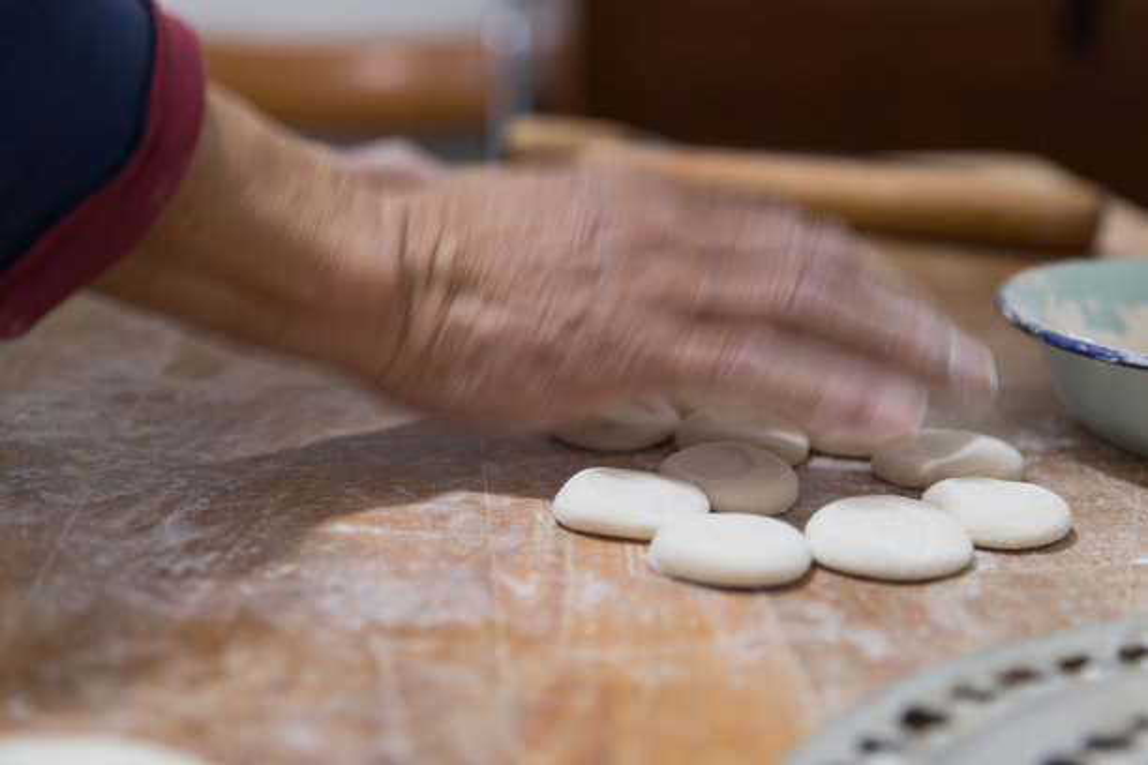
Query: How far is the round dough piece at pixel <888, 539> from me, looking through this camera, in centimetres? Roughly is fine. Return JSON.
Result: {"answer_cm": 53}
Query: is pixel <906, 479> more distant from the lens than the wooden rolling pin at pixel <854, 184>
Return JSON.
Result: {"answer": false}
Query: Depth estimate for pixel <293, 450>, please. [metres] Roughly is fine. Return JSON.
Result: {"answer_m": 0.60}
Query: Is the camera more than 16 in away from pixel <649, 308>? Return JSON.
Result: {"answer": true}
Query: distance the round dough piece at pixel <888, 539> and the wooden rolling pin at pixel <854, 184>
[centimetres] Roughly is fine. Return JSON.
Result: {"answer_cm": 41}
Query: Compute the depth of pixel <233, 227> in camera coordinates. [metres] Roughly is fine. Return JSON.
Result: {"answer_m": 0.55}
